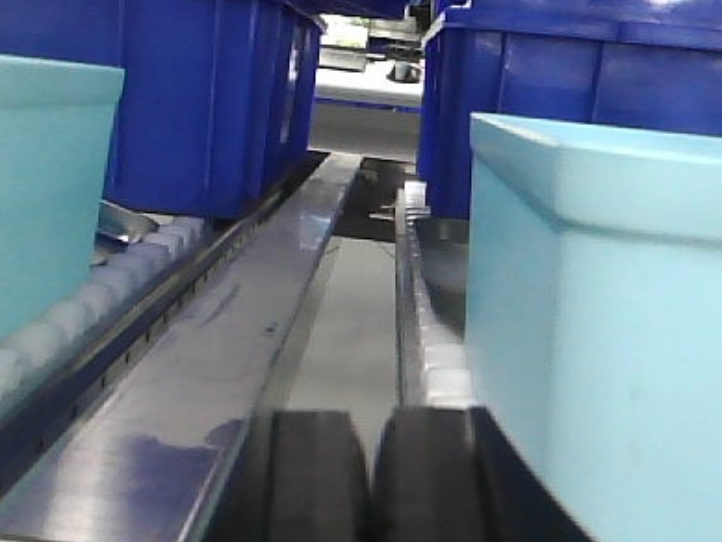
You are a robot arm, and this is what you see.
distance camera to point x=182, y=212: 64cm.
point x=0, y=531 behind point x=390, y=451 (depth): 13cm.
viewer distance to point x=546, y=353: 24cm.
